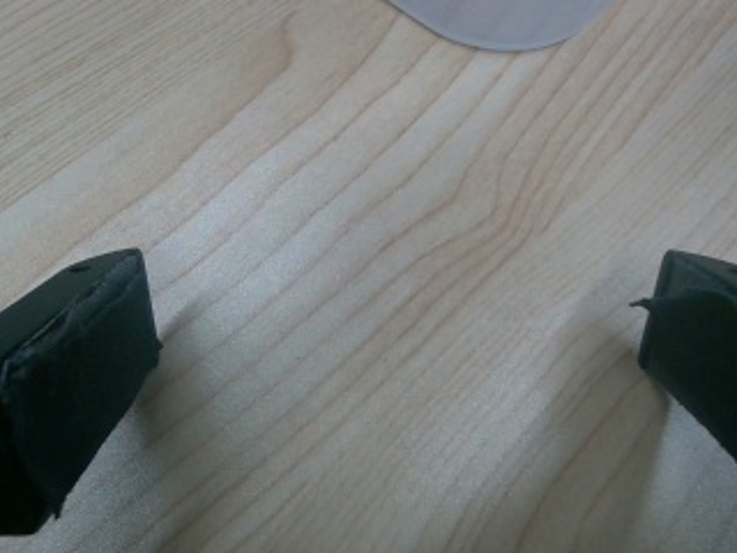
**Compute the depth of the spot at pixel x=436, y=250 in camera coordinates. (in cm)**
10.3 cm

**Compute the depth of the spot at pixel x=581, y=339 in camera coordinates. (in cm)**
9.7 cm

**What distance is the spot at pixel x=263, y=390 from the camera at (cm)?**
9.1 cm

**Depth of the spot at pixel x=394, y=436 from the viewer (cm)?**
8.9 cm

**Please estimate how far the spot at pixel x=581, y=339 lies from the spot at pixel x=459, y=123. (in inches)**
2.2 in

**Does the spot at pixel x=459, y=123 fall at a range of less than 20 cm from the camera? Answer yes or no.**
yes

